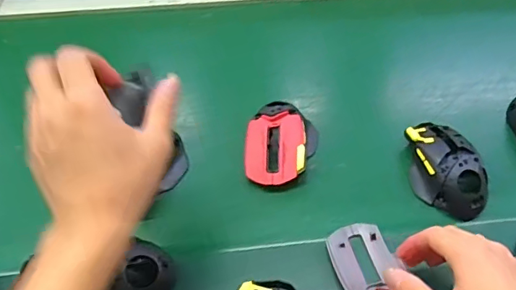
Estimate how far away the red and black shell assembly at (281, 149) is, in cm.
52.6
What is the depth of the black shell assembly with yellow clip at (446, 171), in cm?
51.3
